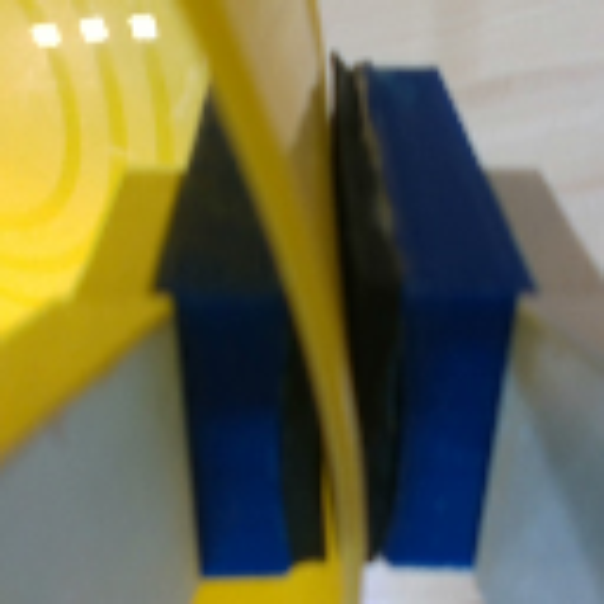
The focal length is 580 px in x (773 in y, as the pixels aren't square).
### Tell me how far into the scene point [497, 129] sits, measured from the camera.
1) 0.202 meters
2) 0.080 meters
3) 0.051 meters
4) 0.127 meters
1

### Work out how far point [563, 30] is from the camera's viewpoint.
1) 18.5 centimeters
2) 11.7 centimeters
1

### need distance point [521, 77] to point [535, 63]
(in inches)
0.2 inches.

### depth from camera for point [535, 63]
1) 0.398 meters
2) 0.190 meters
2

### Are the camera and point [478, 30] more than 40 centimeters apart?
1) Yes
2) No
2

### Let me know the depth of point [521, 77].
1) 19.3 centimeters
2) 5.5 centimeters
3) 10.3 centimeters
1

